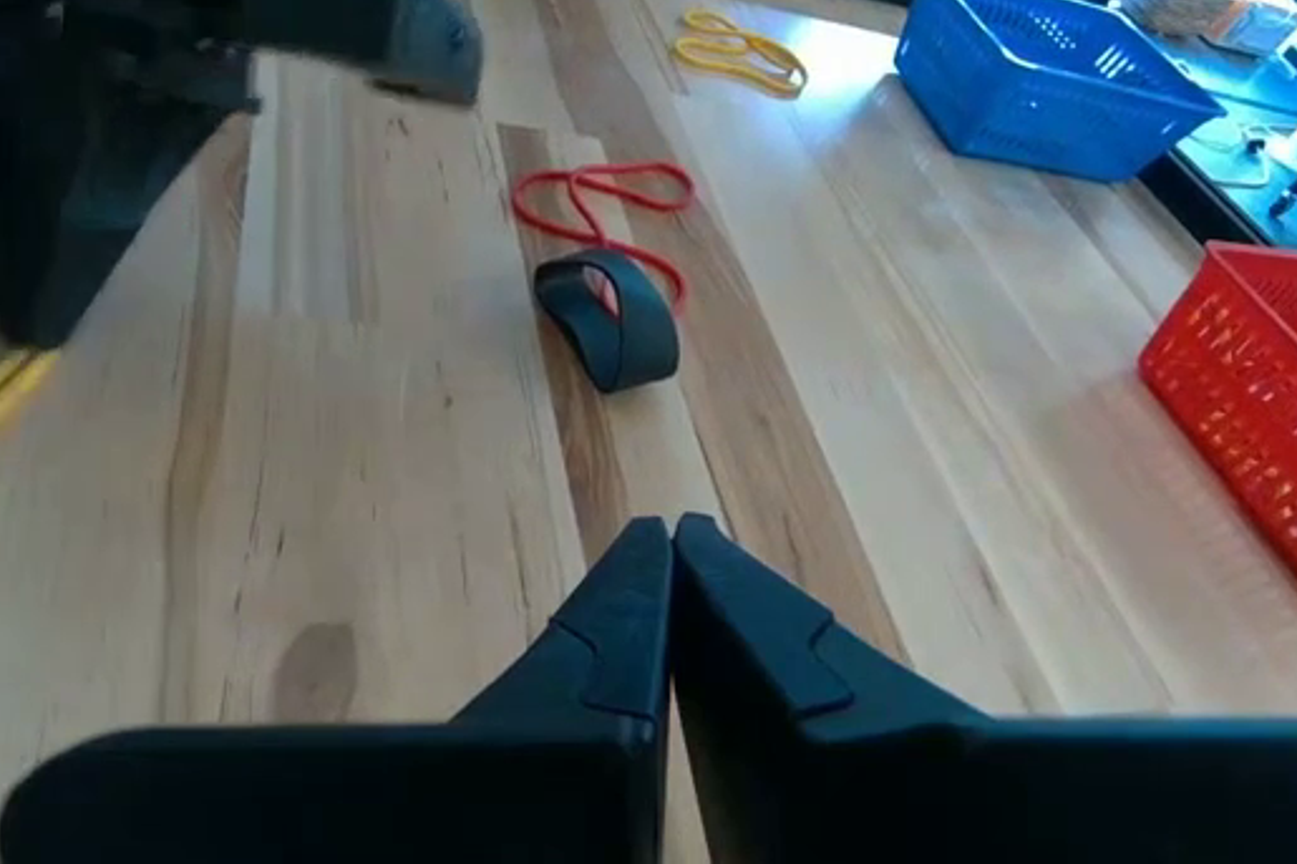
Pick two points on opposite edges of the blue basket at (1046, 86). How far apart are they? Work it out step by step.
Physical span ≈ 16.4 cm
Edge pixels: (900, 43), (1198, 127)
Span in pixels = sqrt((1198 - 900)^2 + (127 - 43)^2) = 310 px
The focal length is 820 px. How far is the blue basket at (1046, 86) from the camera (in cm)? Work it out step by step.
Distance from the camera = focal length * physical span / span in pixels = 820 * 16.4 / 310 = 43.4 cm
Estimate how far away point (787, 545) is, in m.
0.234
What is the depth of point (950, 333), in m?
0.328
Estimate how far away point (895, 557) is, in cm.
24.4
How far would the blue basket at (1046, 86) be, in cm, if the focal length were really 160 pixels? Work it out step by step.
Distance from the camera = focal length * physical span / span in pixels = 160 * 16.4 / 310 = 8.5 cm
